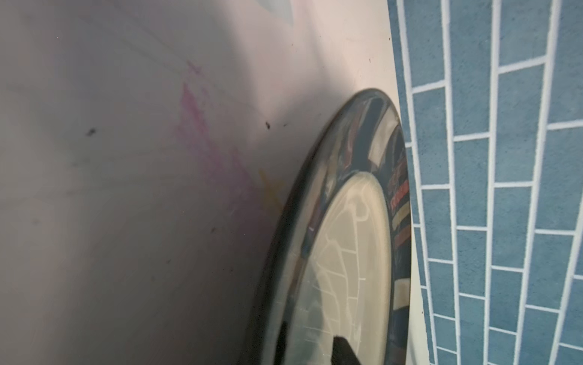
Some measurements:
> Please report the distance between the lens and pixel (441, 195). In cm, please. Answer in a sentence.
The picture puts pixel (441, 195) at a depth of 35 cm.
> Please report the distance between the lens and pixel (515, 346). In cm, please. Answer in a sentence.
The picture puts pixel (515, 346) at a depth of 39 cm.
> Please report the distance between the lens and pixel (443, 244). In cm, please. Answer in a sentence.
The picture puts pixel (443, 244) at a depth of 38 cm.
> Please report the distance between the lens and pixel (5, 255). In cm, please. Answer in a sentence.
The picture puts pixel (5, 255) at a depth of 5 cm.
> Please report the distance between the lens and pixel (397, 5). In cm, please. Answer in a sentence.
The picture puts pixel (397, 5) at a depth of 29 cm.
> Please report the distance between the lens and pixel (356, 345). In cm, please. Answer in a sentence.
The picture puts pixel (356, 345) at a depth of 15 cm.
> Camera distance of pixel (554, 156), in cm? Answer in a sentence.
From the viewpoint of this photo, pixel (554, 156) is 27 cm away.
